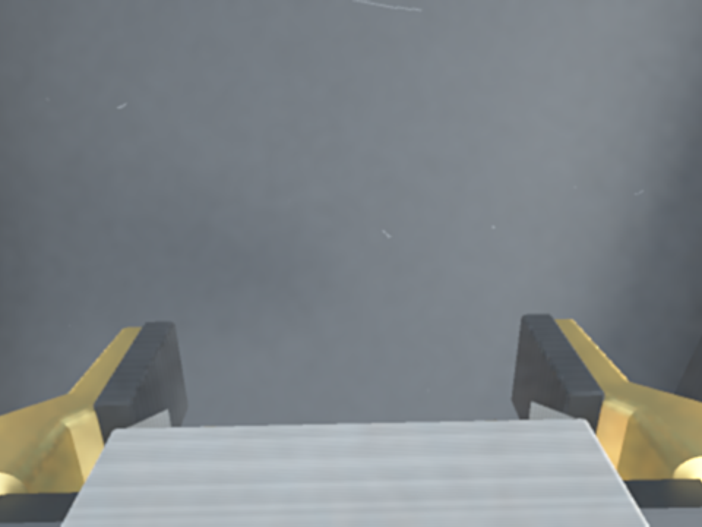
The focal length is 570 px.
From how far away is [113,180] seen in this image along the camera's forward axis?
148mm

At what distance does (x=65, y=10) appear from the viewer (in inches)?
5.19

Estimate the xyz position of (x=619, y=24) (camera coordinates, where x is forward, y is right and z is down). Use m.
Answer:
(0.136, 0.065, -0.058)

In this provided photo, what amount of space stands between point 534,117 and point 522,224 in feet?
0.095

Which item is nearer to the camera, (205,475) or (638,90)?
(205,475)

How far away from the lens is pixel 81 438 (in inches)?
3.64

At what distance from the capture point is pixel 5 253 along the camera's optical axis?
0.155 meters

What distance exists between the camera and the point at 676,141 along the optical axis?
148mm

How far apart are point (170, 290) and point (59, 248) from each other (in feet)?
0.103

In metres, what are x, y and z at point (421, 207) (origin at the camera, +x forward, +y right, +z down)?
(0.153, 0.019, -0.015)

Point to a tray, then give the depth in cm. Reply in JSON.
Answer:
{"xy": [345, 201], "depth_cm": 15.2}

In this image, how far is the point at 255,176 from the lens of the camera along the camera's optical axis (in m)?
0.149

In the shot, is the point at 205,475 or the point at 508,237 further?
the point at 508,237

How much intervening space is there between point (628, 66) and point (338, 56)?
0.072 m

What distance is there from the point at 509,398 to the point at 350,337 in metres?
0.056

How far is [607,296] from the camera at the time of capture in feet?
0.544

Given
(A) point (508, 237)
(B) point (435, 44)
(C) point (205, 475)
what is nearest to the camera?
(C) point (205, 475)

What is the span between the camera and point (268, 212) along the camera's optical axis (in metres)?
0.153
